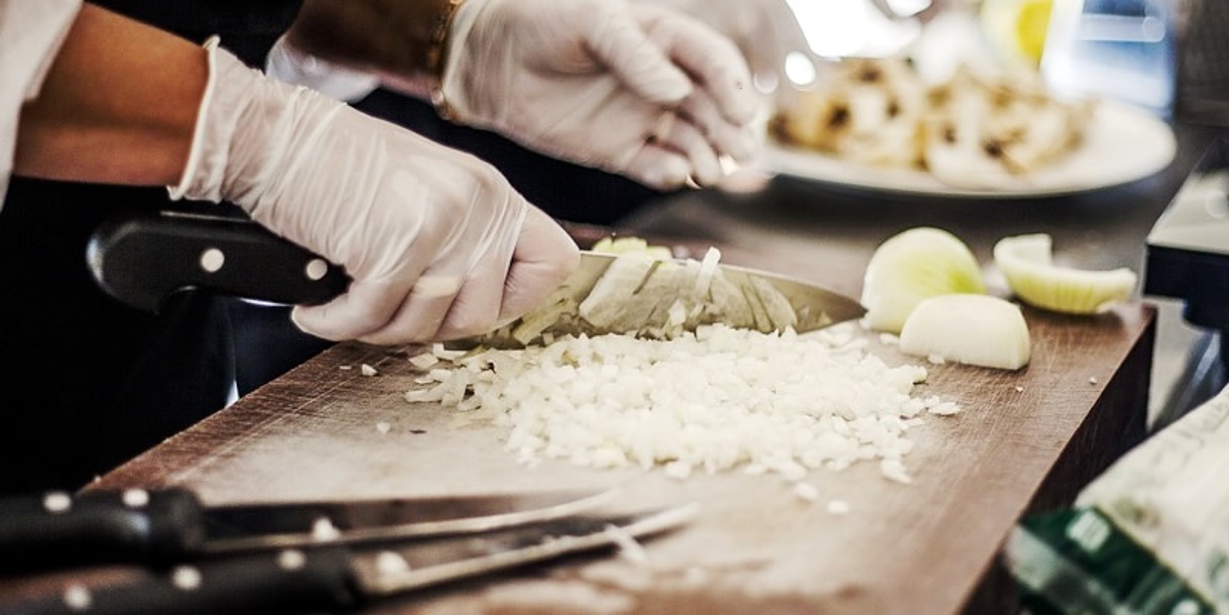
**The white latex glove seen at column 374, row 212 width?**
87 millimeters.

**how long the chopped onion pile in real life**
223 millimeters.

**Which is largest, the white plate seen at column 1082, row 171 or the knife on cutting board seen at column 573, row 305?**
The knife on cutting board.

